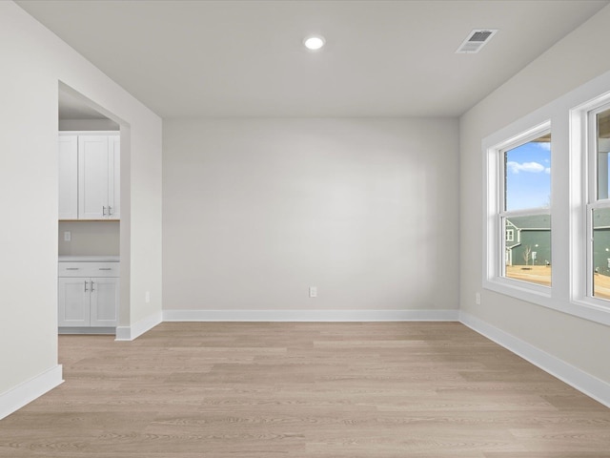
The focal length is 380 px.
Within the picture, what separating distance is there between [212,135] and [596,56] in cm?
406

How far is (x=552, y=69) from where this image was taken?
3.08 m

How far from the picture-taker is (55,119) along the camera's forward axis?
9.54ft

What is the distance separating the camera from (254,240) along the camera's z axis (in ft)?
16.6

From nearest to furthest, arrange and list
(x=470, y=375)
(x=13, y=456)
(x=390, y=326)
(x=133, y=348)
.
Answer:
(x=13, y=456), (x=470, y=375), (x=133, y=348), (x=390, y=326)

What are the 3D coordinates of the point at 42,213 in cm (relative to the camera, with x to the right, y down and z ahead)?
(-190, -11, 275)

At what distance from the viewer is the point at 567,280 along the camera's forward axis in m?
2.91

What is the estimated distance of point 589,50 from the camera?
2.67 metres

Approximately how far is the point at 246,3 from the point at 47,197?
6.51ft

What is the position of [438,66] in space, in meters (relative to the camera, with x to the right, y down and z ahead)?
(1.21, -1.47, 3.44)

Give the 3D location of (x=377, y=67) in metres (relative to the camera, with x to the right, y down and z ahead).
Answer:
(0.66, -1.46, 3.45)

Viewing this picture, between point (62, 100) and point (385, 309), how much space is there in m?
4.60

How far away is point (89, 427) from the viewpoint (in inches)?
89.0

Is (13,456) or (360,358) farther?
(360,358)

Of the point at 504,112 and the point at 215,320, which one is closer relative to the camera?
the point at 504,112

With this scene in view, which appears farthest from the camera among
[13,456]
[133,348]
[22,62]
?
[133,348]

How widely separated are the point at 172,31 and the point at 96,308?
3145mm

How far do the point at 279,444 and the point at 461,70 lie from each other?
11.2ft

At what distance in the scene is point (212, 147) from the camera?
5.06m

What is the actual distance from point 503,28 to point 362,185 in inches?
99.8

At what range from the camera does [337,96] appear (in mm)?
4207

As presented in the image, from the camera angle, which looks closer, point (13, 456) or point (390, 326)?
point (13, 456)

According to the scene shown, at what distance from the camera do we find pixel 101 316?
14.3 ft
